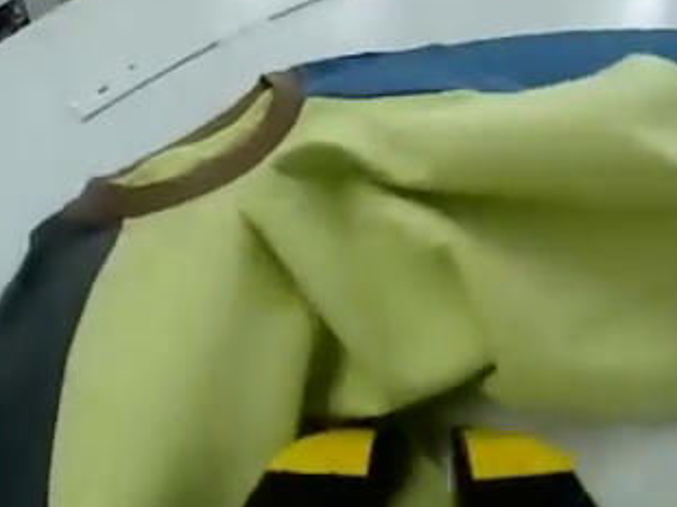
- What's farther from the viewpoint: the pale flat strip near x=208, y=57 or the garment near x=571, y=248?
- the pale flat strip
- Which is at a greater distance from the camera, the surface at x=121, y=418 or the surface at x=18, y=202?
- the surface at x=18, y=202
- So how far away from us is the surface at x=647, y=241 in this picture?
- 10.5 centimetres
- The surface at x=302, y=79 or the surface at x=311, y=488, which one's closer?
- the surface at x=311, y=488
